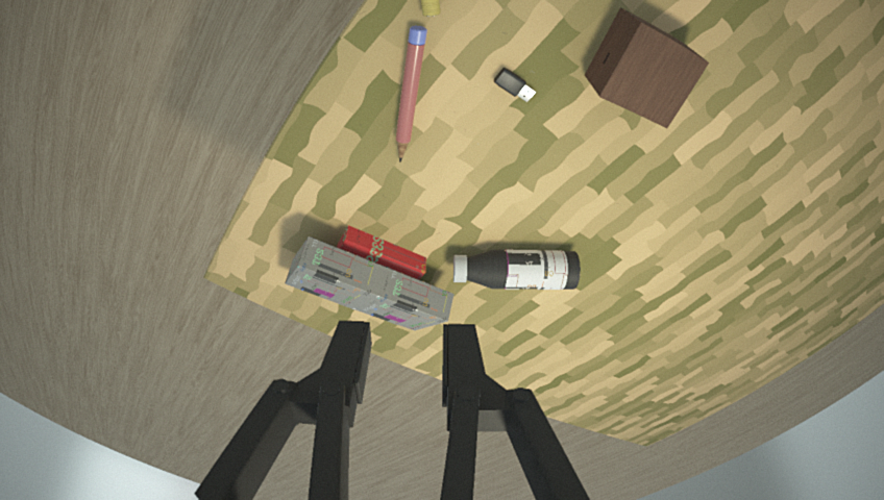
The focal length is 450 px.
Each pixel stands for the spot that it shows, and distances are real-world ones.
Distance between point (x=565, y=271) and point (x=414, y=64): 272 millimeters
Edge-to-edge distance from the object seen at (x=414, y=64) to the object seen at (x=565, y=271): 127 millimeters
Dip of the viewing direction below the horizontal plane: 46 deg
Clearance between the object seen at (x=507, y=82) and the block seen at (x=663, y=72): 47 millimeters
